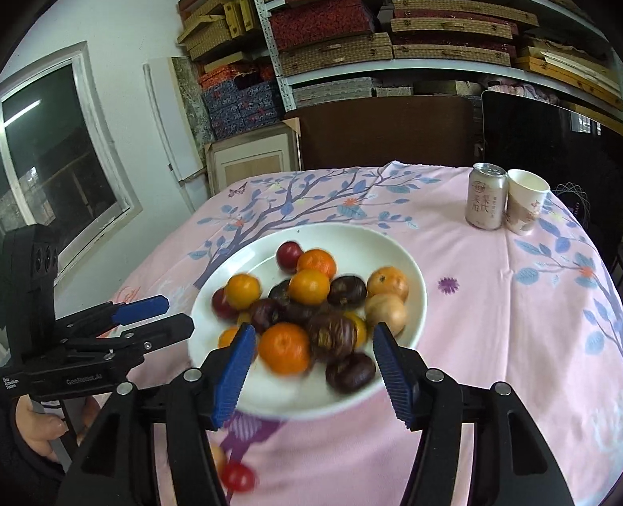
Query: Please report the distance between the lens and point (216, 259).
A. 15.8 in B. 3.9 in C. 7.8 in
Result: A
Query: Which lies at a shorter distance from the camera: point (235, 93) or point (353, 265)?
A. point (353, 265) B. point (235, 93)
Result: A
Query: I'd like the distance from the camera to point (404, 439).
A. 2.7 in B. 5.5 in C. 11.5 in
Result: B
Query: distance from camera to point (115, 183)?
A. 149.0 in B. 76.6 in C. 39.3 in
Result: C
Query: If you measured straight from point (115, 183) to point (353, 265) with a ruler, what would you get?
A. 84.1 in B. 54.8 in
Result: B
